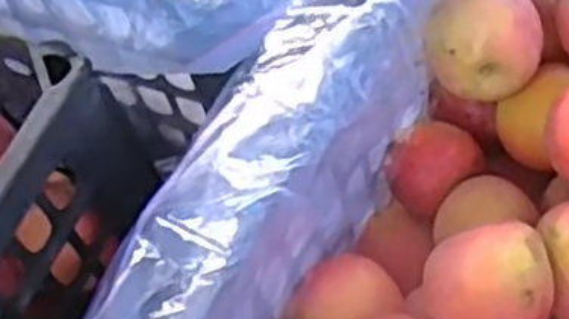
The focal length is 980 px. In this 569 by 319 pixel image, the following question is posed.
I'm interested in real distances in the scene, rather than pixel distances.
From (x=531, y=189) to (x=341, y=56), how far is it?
16.1 centimetres

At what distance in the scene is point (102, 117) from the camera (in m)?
0.496

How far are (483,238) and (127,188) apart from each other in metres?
0.208

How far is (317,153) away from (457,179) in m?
0.135

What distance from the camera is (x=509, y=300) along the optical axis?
1.470ft

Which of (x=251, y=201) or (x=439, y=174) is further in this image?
(x=439, y=174)

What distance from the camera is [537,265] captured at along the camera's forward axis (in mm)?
455

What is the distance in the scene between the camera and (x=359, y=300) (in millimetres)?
500

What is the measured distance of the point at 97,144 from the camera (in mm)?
503

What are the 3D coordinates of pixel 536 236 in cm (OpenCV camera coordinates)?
(12.2, 3.8, 46.5)

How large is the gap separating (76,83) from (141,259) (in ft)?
0.286

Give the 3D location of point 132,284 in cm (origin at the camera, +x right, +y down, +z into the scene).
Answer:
(-6.7, 5.6, 44.0)

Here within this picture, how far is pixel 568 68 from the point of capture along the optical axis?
530mm

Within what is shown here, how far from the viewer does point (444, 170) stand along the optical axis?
0.553 metres

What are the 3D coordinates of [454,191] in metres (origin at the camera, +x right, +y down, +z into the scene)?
(0.096, 0.018, 0.544)

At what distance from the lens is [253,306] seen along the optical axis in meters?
0.467

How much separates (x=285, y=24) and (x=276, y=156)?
0.079 metres

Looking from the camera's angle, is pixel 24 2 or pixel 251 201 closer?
pixel 251 201

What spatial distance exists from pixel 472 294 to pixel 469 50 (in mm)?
133

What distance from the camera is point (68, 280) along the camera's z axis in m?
0.541
